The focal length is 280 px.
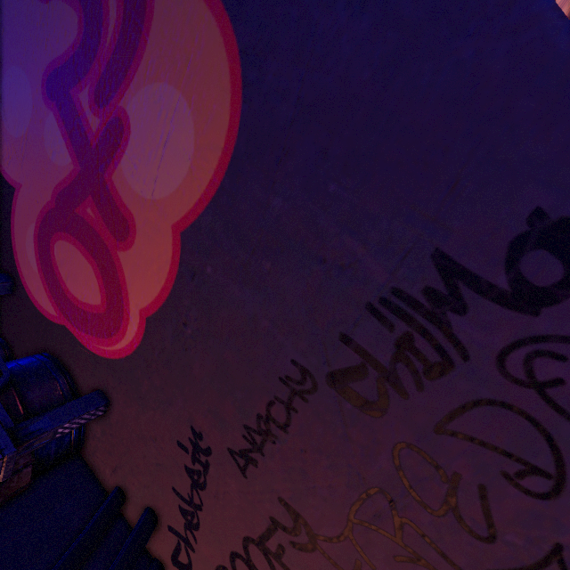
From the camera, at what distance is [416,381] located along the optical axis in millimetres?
1605

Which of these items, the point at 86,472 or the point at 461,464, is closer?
the point at 461,464

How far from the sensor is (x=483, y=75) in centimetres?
132

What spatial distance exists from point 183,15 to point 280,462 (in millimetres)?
3290

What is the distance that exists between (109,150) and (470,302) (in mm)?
3030

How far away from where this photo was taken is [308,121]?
67.2 inches

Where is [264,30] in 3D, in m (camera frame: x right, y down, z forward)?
(-0.12, -1.57, 1.76)

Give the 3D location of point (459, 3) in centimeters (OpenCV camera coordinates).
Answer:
(81, -131, 133)

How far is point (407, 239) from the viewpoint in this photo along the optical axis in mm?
1541

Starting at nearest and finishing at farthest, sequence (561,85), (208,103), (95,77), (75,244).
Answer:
(561,85) → (208,103) → (95,77) → (75,244)

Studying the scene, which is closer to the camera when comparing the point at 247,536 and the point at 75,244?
the point at 247,536

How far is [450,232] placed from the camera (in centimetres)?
145

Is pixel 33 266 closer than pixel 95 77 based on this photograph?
No

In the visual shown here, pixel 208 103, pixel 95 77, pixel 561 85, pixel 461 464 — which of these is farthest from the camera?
pixel 95 77

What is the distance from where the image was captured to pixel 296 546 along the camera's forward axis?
6.96 ft

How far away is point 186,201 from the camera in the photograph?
2.21 meters

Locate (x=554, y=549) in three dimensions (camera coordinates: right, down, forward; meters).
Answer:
(1.33, 1.31, 1.41)

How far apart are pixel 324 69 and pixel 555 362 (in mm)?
1924

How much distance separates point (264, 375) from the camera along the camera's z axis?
2.07 meters

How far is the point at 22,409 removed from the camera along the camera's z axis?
2.79m

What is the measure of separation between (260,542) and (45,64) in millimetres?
4796

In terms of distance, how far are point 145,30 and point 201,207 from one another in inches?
57.0

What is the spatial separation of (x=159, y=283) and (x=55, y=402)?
1989mm
